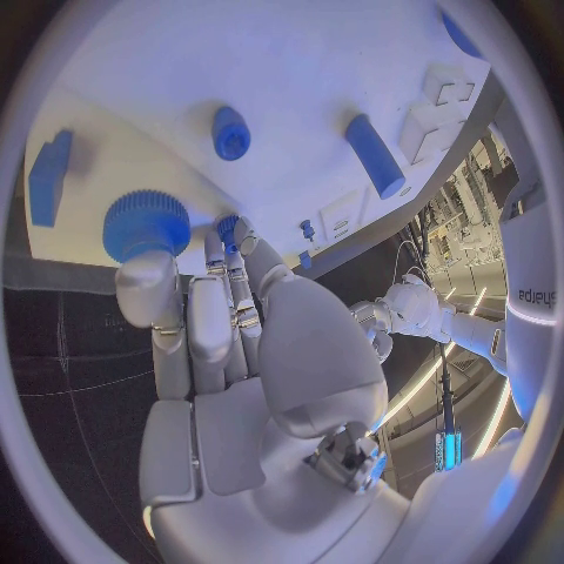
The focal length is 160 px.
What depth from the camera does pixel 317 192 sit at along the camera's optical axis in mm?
135

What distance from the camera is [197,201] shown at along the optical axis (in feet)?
0.308

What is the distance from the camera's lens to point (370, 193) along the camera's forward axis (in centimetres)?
16.8

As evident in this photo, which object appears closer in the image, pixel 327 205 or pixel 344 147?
pixel 344 147

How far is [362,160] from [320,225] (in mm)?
135

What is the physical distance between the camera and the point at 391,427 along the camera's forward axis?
6.751 feet

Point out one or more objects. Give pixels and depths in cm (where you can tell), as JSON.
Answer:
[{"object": "blue toothed wheel", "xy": [147, 225], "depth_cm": 7.0}, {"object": "round blue peg", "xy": [229, 132], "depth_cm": 4.5}, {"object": "blue block", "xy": [49, 176]}]

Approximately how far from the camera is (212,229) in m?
0.127

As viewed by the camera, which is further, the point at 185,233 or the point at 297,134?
the point at 185,233

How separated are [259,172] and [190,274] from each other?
14.2cm

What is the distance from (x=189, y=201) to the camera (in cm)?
9.0

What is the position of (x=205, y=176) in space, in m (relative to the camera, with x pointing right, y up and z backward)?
(-0.041, 0.049, -0.079)

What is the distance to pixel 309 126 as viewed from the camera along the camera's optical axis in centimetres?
6.7

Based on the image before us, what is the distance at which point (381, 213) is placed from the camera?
0.253 m

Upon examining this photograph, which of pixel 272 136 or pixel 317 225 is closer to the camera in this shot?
pixel 272 136

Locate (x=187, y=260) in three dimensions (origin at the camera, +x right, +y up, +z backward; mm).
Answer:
(-94, 18, -152)

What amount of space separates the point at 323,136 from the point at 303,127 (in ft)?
0.054

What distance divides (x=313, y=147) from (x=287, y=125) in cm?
2.5
